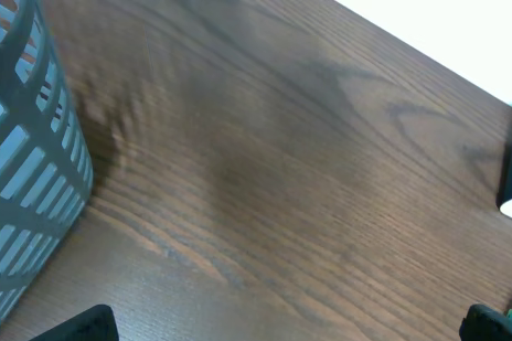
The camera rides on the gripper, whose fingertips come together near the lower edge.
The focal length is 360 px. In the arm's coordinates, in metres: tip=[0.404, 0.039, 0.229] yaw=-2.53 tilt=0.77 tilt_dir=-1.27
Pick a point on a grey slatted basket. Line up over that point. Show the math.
Grey slatted basket: at (10, 156)
Going straight down, the gripper lands at: (207, 305)
Error right in the picture ≈ -0.117 m
Error up in the picture ≈ 0.077 m
Picture right, in the arm's axes = (cos(yaw), sin(yaw)) = (cos(-2.53), sin(-2.53)) = (-0.819, -0.574)
Picture up, in the arm's axes = (-sin(yaw), cos(yaw)) = (0.574, -0.819)
Move = error right × picture right + error up × picture up = -0.117 × (-0.819, -0.574) + 0.077 × (0.574, -0.819) = (0.140, 0.004) m
Target = tip + move = (0.404, 0.039) + (0.140, 0.004) = (0.544, 0.043) m
Length of the move = √(0.140² + 0.004²) = 0.140 m
Already lined up (within 0.02 m)? 0.140 ≥ 0.02, so no
